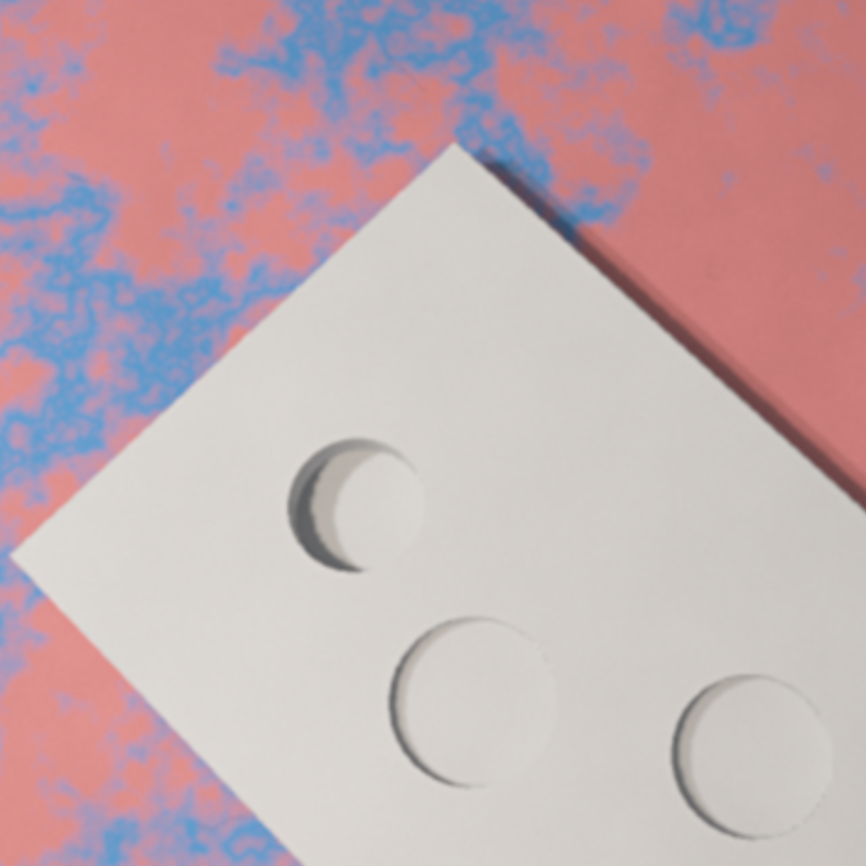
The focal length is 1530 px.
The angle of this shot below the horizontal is 74°.
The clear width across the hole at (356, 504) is 3 cm.
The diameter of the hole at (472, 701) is 3 cm.
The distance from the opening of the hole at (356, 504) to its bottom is 1 cm.
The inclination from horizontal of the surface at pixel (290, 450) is 1°.
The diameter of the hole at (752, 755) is 3 cm.
